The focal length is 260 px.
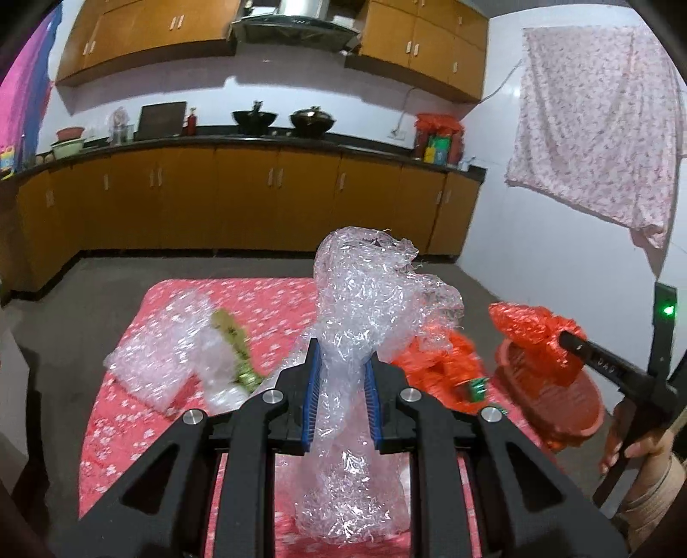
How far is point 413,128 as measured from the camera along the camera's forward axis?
1.995 meters

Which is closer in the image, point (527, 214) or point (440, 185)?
point (527, 214)

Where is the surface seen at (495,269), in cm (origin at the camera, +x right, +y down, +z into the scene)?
(111.2, -7.2, 171.8)

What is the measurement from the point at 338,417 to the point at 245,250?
5.661ft

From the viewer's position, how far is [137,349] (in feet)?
0.814

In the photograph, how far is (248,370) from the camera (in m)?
0.261

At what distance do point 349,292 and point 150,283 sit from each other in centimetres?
151.1

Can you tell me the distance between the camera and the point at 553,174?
3.763ft

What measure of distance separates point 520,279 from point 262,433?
6.153ft

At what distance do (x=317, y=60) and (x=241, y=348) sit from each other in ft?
7.121

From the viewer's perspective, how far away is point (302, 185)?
150.5 centimetres

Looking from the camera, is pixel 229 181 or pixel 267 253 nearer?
pixel 229 181

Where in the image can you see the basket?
(572, 403)

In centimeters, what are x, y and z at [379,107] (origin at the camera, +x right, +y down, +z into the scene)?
(29.7, -141.4, 184.4)

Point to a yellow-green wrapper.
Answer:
(234, 343)

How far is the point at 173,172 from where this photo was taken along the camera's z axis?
4.028ft

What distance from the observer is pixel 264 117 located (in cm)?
138.6

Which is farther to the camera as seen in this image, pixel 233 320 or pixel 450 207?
pixel 450 207

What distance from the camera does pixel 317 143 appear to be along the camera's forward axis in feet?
4.602

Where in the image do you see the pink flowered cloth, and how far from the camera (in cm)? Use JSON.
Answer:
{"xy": [275, 297], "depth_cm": 45.5}

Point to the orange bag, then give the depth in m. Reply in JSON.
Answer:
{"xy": [532, 330], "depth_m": 0.239}
